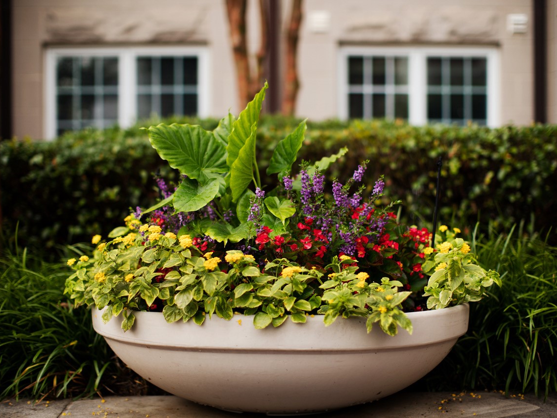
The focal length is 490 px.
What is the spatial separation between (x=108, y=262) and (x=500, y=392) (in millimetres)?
1575

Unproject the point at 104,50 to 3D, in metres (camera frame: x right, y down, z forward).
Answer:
(-2.43, -2.20, 6.92)

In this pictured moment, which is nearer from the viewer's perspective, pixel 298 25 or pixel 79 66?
pixel 298 25

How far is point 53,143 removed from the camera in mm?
3231

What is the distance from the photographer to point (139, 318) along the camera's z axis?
5.18 feet

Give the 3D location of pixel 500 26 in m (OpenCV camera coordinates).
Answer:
(3.07, -2.52, 6.80)

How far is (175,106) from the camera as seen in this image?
701cm

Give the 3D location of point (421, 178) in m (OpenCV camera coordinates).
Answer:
(0.87, -0.19, 2.99)

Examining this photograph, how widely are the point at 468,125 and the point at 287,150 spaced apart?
1.89 metres

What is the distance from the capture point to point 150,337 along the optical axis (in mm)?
1555

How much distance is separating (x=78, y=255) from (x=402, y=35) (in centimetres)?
548

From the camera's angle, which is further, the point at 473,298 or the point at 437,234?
the point at 437,234

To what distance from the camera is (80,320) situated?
2.15 m

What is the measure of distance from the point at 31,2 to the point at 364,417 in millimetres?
7215

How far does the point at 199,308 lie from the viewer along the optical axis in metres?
1.54

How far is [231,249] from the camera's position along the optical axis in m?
1.85

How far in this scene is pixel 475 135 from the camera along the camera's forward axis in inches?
119

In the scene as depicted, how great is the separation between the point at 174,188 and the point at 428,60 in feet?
18.0

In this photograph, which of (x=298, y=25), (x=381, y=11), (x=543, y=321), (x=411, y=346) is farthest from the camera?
(x=381, y=11)

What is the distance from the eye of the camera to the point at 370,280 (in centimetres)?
186

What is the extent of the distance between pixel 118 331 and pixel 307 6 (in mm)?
6080

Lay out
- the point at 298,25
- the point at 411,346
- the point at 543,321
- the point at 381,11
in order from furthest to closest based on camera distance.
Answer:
the point at 381,11 > the point at 298,25 > the point at 543,321 > the point at 411,346

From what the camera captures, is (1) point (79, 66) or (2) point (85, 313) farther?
(1) point (79, 66)
